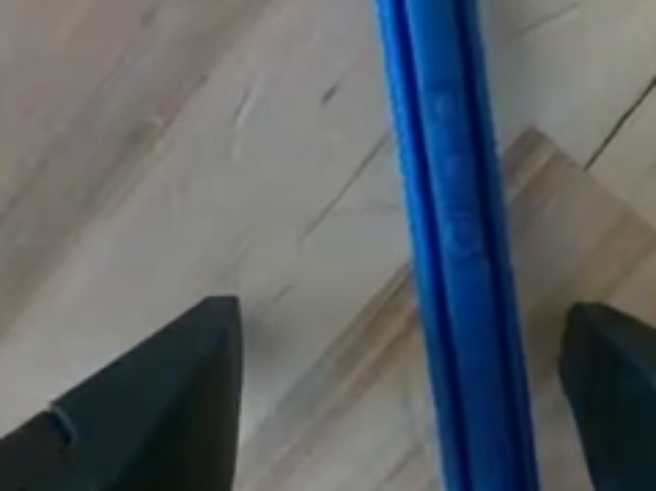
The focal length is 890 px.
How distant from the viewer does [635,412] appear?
3.42 inches

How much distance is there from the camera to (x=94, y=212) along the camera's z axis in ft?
0.346

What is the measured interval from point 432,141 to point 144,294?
0.133 ft

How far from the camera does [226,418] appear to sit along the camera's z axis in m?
0.096

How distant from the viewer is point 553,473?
11.4cm

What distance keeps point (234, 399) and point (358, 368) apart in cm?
1.9

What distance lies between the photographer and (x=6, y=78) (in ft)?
0.331

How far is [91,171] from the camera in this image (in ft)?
0.341

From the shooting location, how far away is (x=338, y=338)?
0.360ft

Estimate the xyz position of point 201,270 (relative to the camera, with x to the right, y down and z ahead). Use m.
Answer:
(-0.015, 0.003, 0.107)

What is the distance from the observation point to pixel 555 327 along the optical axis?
0.356 feet

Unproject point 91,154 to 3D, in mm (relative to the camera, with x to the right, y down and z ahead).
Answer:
(-28, -11, 103)

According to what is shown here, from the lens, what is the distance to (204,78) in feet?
0.329

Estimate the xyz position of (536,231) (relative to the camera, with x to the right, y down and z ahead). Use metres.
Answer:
(0.025, -0.002, 0.105)

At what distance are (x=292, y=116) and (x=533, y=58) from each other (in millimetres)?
28

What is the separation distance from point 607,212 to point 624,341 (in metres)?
0.019

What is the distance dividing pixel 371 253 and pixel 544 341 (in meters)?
0.024
